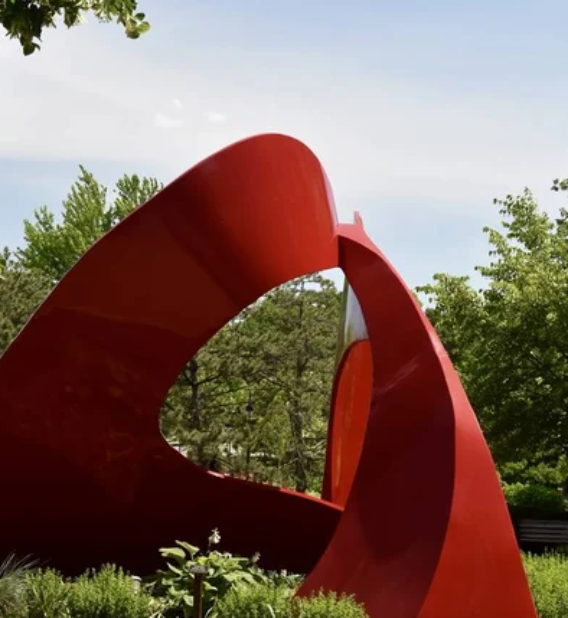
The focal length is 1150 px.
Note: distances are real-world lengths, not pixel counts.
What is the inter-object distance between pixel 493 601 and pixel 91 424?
4.16 metres

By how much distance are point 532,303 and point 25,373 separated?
12.1 metres

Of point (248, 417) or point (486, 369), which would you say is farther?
point (248, 417)

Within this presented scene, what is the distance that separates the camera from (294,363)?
107ft

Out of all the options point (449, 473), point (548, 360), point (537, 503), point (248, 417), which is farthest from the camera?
point (248, 417)

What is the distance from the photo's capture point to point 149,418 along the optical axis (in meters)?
11.1

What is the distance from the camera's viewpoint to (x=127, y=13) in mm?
11043

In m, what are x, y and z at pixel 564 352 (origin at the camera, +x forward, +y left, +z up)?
(20.24, -4.89, -0.75)

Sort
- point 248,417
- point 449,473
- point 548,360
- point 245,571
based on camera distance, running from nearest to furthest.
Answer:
point 449,473
point 245,571
point 548,360
point 248,417

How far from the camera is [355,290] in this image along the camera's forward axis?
1066 centimetres

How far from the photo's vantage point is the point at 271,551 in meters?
12.2

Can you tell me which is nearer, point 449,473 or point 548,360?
point 449,473

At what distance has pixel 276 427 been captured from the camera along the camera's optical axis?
3327 cm

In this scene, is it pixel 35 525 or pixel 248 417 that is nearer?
pixel 35 525

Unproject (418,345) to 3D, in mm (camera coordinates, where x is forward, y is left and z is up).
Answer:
(9600, -1118, -298)

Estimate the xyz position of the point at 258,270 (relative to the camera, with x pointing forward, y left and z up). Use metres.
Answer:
(11.09, 0.24, 0.38)

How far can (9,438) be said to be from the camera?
34.3 ft

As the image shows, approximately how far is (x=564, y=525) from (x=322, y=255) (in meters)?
7.71

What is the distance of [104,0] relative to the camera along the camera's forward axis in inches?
431

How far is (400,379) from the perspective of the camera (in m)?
9.59

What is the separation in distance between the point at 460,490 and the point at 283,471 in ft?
81.9

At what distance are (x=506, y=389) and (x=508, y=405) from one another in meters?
0.30

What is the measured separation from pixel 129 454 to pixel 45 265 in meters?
30.6
